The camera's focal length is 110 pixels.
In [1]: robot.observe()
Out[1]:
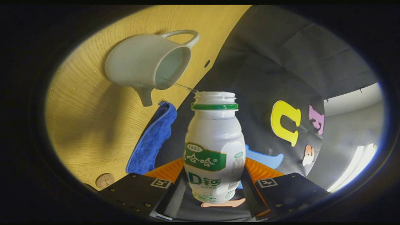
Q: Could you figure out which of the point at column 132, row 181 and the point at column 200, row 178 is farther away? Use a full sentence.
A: When the point at column 132, row 181 and the point at column 200, row 178 are compared by camera distance, the farther is the point at column 200, row 178.
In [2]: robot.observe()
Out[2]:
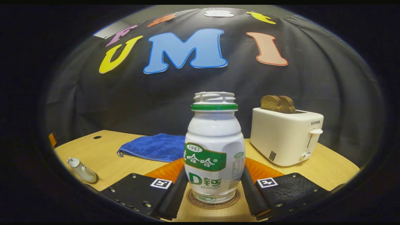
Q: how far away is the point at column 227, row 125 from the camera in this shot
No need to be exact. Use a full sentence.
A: By my estimate, the point at column 227, row 125 is 0.08 meters from the camera.
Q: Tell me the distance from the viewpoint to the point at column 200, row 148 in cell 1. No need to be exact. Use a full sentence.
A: The point at column 200, row 148 in cell 1 sits 0.08 meters from the camera.
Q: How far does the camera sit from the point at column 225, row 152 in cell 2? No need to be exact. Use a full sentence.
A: The point at column 225, row 152 in cell 2 is at a depth of 0.08 meters.
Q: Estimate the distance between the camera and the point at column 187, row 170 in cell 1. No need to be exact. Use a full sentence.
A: The distance between the lens and the point at column 187, row 170 in cell 1 is 0.09 meters.
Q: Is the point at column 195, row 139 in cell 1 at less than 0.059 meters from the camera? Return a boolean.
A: False
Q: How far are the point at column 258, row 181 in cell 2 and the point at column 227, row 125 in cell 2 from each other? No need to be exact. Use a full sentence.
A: The estimated distance from the point at column 227, row 125 in cell 2 to the point at column 258, row 181 in cell 2 is 0.06 meters.
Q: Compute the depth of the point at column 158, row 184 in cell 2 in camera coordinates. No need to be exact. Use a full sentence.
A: The point at column 158, row 184 in cell 2 is at a depth of 0.06 meters.
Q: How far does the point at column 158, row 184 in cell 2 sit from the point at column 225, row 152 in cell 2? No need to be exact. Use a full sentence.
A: The Euclidean distance from the point at column 225, row 152 in cell 2 to the point at column 158, row 184 in cell 2 measures 0.06 meters.
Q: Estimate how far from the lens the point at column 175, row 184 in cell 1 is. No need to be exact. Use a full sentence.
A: Looking through the camera, the point at column 175, row 184 in cell 1 is about 0.07 meters away.
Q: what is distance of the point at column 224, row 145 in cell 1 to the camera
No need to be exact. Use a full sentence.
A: The camera's distance to the point at column 224, row 145 in cell 1 comes out to 0.08 meters.
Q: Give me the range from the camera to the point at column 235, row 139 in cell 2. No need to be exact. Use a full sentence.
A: The depth of the point at column 235, row 139 in cell 2 is 0.08 meters.
